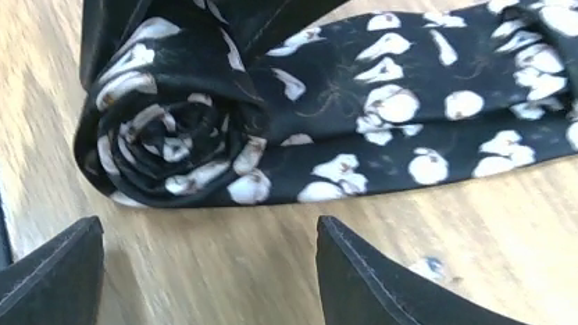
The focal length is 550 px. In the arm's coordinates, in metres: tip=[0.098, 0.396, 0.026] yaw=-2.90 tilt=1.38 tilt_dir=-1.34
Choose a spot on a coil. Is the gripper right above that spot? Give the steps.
Coil: at (172, 139)
Going straight down, the gripper lands at: (205, 248)
Gap right in the image ≈ -0.009 m
Gap up in the image ≈ 0.019 m
Image right, in the arm's axes = (cos(yaw), sin(yaw)) = (cos(-2.90), sin(-2.90)) = (-0.971, -0.239)
Image up, in the arm's axes = (-sin(yaw), cos(yaw)) = (0.239, -0.971)
Move = gap right × image right + gap up × image up = -0.009 × (-0.971, -0.239) + 0.019 × (0.239, -0.971) = (0.013, -0.016) m
New position = tip + move = (0.098, 0.396) + (0.013, -0.016) = (0.111, 0.380) m
Distance to move = √(0.013² + (-0.016)²) = 0.021 m
Lined up (within 0.02 m)? 0.021 ≥ 0.02, so no
